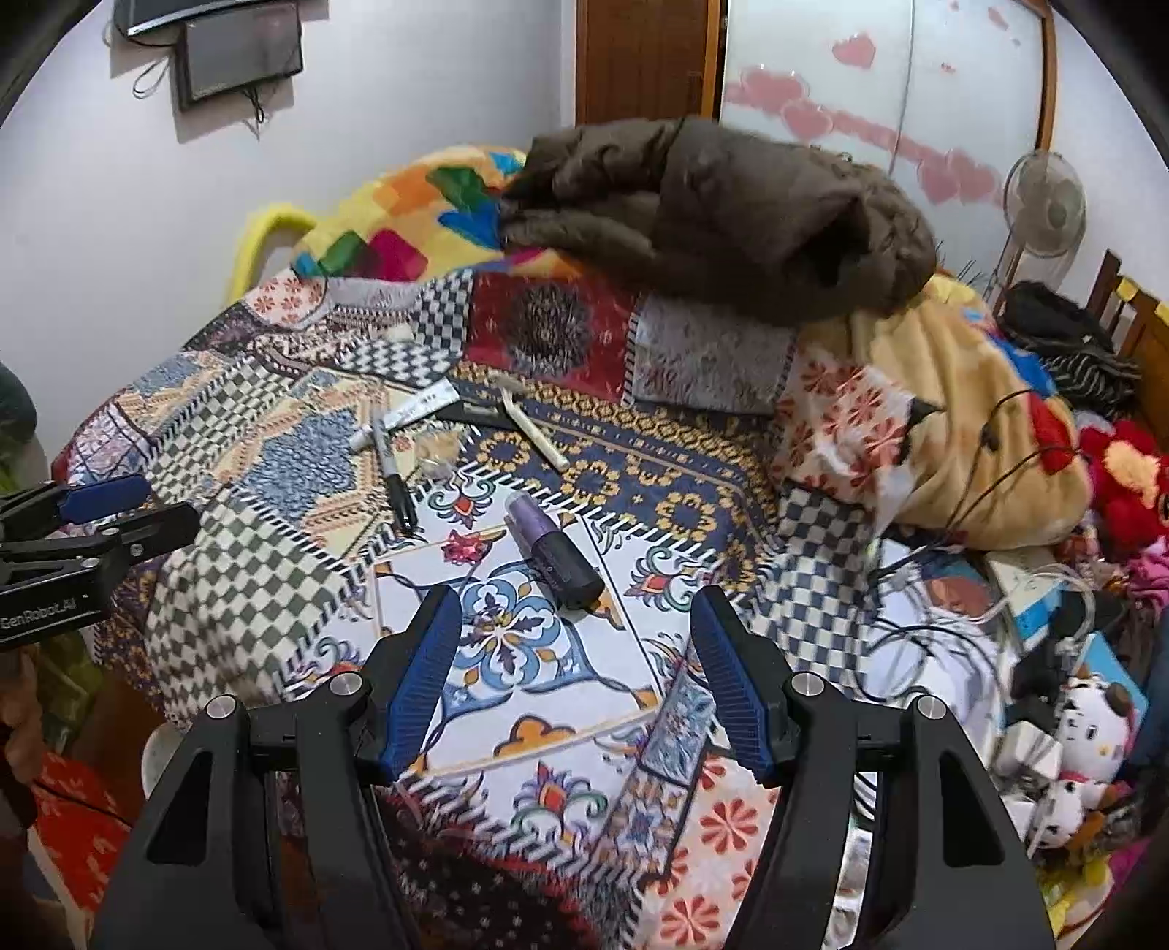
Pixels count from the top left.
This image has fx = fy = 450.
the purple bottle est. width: 0.026 metres
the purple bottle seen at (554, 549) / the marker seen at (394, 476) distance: 0.139 metres
